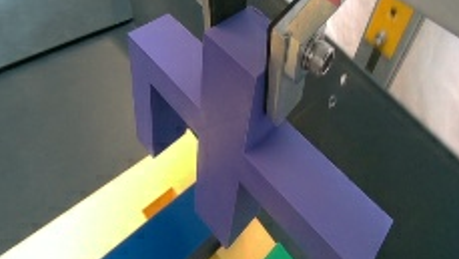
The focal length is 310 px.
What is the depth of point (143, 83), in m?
0.188
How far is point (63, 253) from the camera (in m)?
0.242
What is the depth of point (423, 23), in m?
0.326
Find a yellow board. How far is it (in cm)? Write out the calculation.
Pixel: (391, 17)
Opposite edges: (372, 17), (404, 33)
Apparent size = sqrt((404 - 372)^2 + (33 - 17)^2) = 36 px
True size ≈ 3.2 cm
Distance from the camera = focal length * true size / apparent size = 310 * 3.2 / 36 = 27.6 cm
